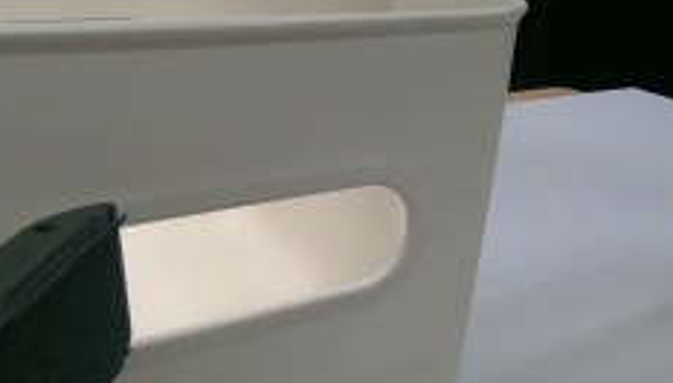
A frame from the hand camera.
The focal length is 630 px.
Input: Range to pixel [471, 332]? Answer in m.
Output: 0.281m.
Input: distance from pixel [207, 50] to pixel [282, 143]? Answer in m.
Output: Roughly 0.025m in a straight line.
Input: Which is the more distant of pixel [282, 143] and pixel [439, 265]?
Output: It's pixel [439, 265].
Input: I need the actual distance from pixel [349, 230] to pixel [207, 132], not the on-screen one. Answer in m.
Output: Straight line: 0.162m.
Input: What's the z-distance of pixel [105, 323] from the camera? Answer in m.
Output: That's 0.085m.
